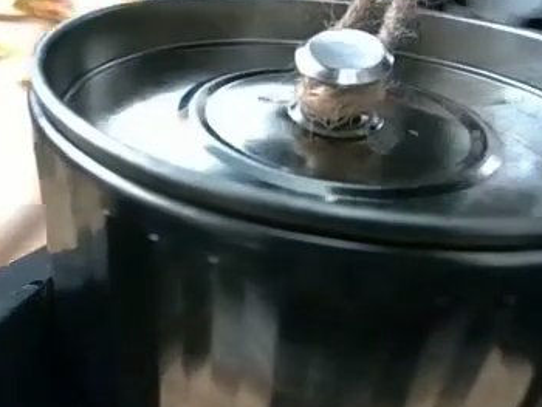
> What's the straight-line gap from fingertip to the squat silver jars at column 370, row 177? Answer in mm.
Roughly 39 mm
